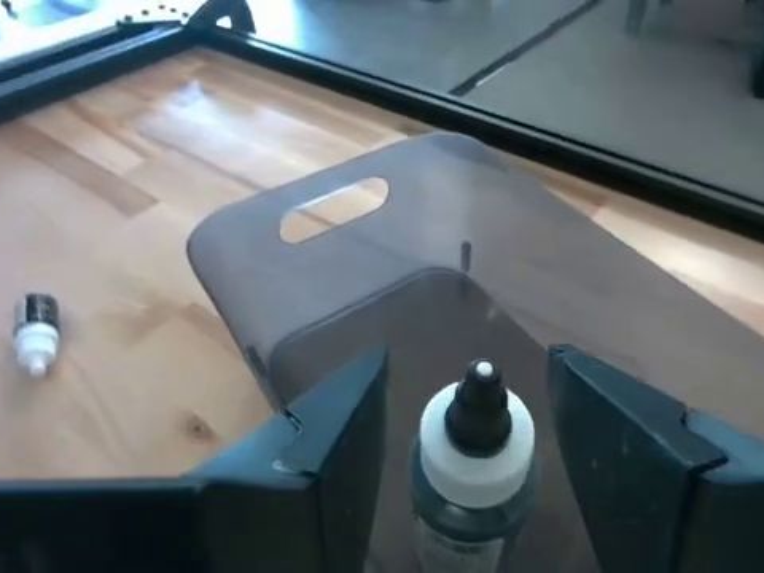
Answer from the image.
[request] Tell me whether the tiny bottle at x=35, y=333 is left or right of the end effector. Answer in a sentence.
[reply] I'd say left.
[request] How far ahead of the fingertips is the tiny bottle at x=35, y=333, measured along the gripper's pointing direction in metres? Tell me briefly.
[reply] Looks like 0.13 m.
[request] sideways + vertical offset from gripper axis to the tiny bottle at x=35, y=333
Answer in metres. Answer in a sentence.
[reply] The gripper should go 0.21 m to the left and 0.06 m down.
